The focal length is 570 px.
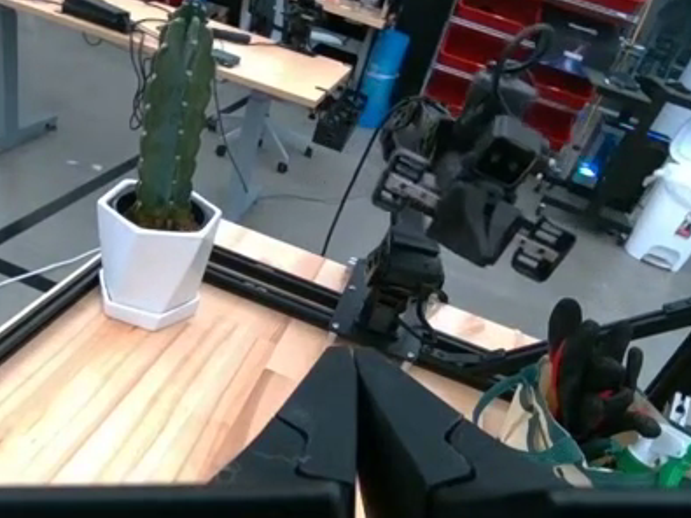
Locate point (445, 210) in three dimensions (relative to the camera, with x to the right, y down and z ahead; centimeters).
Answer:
(8.6, -4.2, 50.7)

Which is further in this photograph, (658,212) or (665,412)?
(658,212)

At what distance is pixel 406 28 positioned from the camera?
4217mm

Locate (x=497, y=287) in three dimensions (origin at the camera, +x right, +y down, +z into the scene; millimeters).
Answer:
(763, 148, 2927)

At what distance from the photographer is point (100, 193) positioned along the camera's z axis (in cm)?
256.3

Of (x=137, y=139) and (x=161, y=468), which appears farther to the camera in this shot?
(x=137, y=139)

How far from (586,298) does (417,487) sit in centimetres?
330.5

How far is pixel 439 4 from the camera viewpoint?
4129mm

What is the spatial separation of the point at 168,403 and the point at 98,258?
0.256 m

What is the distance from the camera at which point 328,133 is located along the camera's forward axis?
7.239 ft

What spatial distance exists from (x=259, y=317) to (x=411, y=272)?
21.7 cm

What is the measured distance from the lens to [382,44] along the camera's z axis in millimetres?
4034

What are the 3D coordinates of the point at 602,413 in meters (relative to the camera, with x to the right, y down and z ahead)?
(0.241, 0.146, 0.546)

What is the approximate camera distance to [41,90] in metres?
3.329

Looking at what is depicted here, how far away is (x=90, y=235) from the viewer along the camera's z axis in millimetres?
2258

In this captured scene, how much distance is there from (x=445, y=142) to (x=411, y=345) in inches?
11.36

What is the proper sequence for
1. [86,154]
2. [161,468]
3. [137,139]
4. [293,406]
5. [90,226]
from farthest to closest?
[137,139], [86,154], [90,226], [161,468], [293,406]

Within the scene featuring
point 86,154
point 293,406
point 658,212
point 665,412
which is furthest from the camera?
point 658,212

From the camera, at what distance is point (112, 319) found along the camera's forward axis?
67.6cm

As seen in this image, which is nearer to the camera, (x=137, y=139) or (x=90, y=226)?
(x=90, y=226)

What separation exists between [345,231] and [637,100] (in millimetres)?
2081

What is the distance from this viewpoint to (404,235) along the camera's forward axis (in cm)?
72.1

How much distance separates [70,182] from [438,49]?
2786mm
